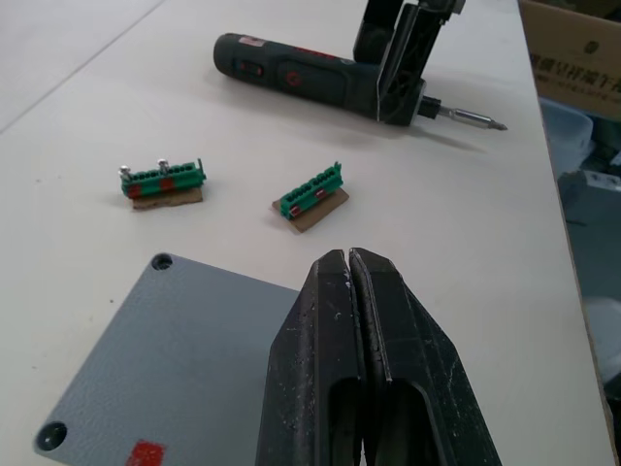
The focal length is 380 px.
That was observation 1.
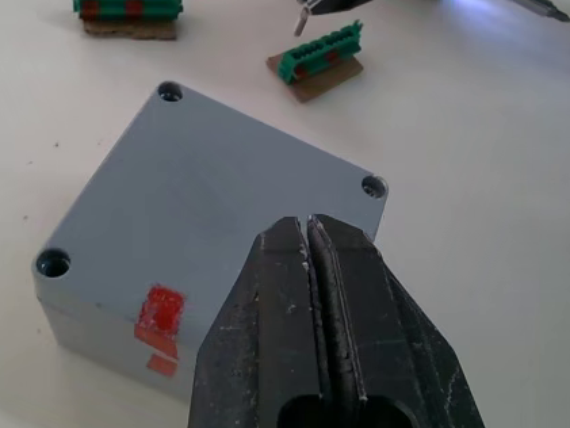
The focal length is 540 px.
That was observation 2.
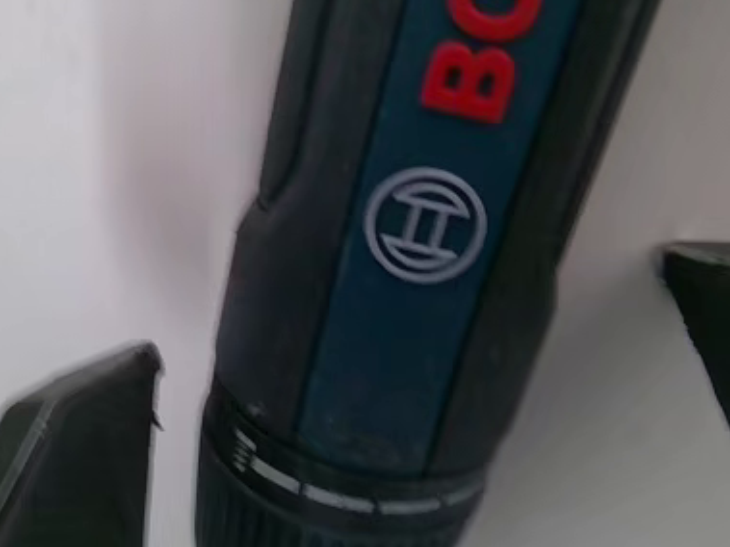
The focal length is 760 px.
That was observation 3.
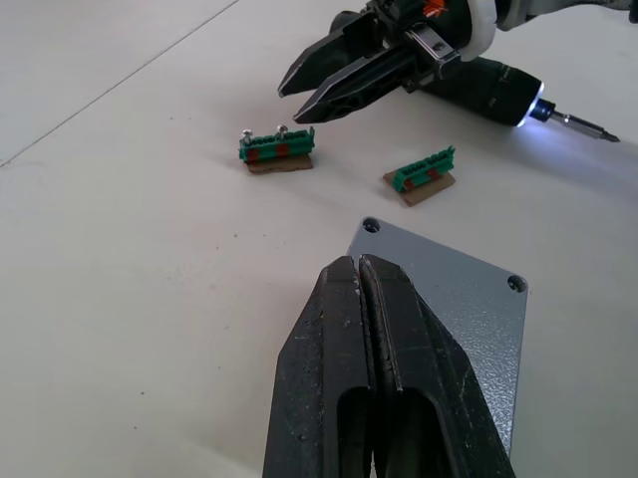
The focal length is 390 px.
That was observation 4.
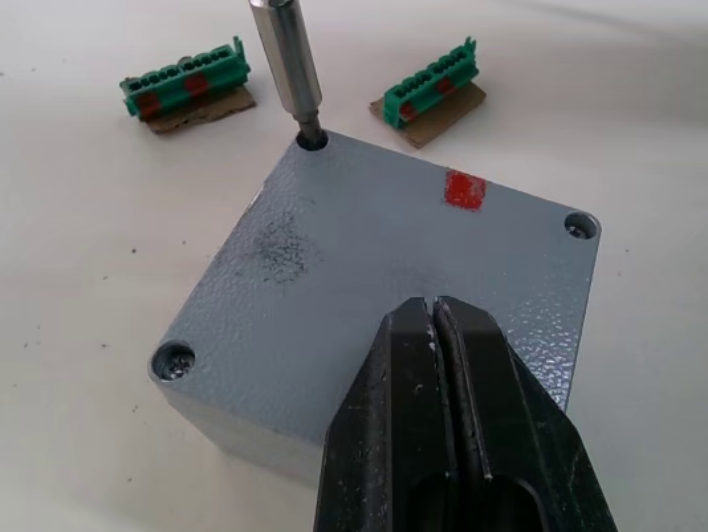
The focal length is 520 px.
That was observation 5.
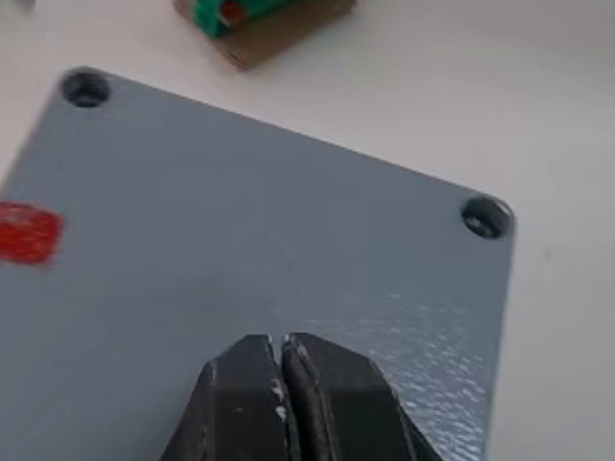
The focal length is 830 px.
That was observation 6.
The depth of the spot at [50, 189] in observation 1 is 0.234 m.
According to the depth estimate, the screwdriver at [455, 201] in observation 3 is 0.070 m from the camera.
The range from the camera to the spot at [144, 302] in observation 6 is 0.105 m.
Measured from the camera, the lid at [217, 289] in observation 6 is 0.109 m away.
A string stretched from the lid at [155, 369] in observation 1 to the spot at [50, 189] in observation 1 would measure 0.175 m.
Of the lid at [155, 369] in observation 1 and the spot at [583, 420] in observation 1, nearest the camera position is the lid at [155, 369] in observation 1.
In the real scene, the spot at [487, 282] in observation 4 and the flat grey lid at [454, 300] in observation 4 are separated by 0.018 m, point to point.
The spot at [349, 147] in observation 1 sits 0.283 m from the camera.
